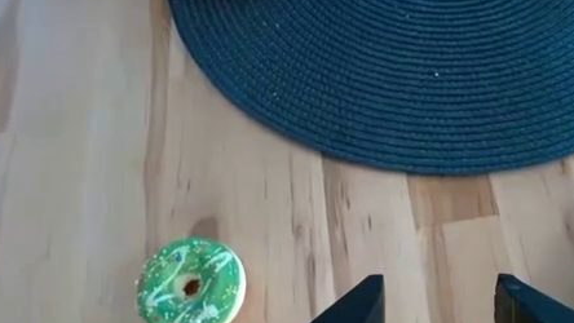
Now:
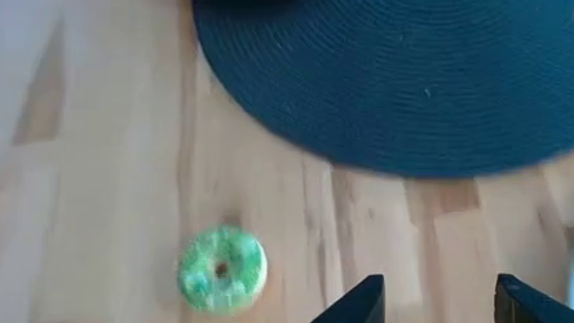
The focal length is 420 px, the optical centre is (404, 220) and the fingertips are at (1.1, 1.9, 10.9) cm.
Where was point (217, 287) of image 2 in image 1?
[185, 308]
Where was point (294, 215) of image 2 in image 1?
[279, 222]
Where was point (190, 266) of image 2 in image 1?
[153, 285]
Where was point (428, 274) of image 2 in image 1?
[436, 292]
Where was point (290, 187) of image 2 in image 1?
[275, 189]
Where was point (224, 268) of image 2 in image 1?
[194, 285]
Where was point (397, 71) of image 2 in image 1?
[400, 52]
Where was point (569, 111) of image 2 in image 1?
out of view
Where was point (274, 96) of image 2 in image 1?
[258, 80]
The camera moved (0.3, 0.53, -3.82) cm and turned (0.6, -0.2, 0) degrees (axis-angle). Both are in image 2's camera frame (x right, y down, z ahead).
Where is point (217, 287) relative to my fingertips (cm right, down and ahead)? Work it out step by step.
Same point in image 1: (185, 308)
Lens distortion: small
With the camera's turn undone = (185, 308) rotated by (-0.6, 0.2, 0) degrees = (186, 312)
Disparity in x = 186 − 217 = -31 px
Pixels from centre = 186 − 404 = -218 px
Depth = (focal length × move right − pixels from centre × move ahead) / disparity = (420 × 0.3 − (-218) × (-3.82)) / (-31) = (126 − 832.76) / (-31) = -706.76 / (-31) = 22.8 cm
Right of the camera = (x − centre x) × depth / focal length = (217 − 404) × 22.8 / 420 = -10.2 cm
Down from the camera = (y − centre y) × depth / focal length = (287 − 220) × 22.8 / 420 = 3.6 cm
Offset = (right, down, depth) − fingertips = (-10.2, 3.6, 22.8) − (1.1, 1.9, 10.9) = (-11.3, 1.7, 11.9) cm
Is that point where the fingertips would close? no
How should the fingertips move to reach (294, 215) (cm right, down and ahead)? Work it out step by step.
Same point in image 1: (279, 222)
Lens distortion: small
With the camera's turn undone = (279, 222) rotated by (-0.6, 0.2, 0) degrees = (281, 226)
Disparity in x = 281 − 294 = -13 px
Pixels from centre = 281 − 404 = -123 px
Depth = (focal length × move right − pixels from centre × move ahead) / disparity = (420 × 0.3 − (-123) × (-3.82)) / (-13) = (126 − 469.86) / (-13) = -343.86 / (-13) = 26.5 cm
Right of the camera = (x − centre x) × depth / focal length = (294 − 404) × 26.5 / 420 = -6.9 cm
Down from the camera = (y − centre y) × depth / focal length = (215 − 220) × 26.5 / 420 = -0.3 cm
Offset = (right, down, depth) − fingertips = (-6.9, -0.3, 26.5) − (1.1, 1.9, 10.9) = (-8.0, -2.2, 15.6) cm
Is that point where the fingertips would close? no
